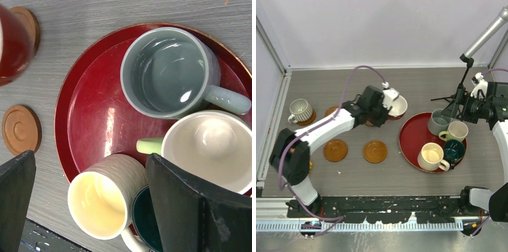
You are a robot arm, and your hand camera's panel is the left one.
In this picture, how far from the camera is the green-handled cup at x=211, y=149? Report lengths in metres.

about 0.239m

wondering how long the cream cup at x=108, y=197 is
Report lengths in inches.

about 4.7in

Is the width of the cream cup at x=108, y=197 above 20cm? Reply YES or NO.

NO

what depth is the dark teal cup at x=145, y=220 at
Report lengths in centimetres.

about 27.0cm

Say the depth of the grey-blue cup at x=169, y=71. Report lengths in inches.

about 12.0in

